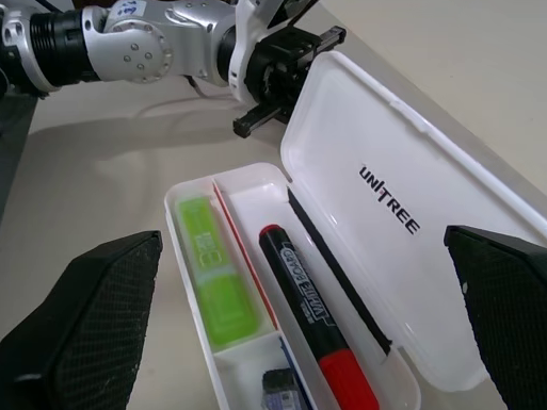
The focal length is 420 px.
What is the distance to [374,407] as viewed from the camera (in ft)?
0.61

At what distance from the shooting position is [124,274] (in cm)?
7.9

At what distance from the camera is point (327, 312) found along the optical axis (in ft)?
0.71

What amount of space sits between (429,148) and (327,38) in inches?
6.38

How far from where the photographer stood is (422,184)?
0.673 ft

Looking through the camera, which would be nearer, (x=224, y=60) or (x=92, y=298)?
(x=92, y=298)

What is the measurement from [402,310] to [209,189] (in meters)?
0.15

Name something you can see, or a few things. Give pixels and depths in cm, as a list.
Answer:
- red marker (315, 320): 21.2 cm
- highlighter (214, 269): 24.1 cm

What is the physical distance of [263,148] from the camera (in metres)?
0.36

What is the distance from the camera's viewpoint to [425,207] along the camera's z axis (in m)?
0.20

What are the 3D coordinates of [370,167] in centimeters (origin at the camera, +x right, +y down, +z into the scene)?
(5.5, -2.1, 23.9)

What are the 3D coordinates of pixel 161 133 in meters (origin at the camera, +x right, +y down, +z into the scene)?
(-0.100, -0.064, 0.376)

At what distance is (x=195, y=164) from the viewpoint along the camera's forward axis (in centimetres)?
34.1

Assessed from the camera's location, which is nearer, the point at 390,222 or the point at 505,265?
the point at 505,265

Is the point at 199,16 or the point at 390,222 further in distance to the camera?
the point at 199,16

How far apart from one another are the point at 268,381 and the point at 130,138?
259 mm

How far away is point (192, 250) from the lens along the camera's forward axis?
0.25m
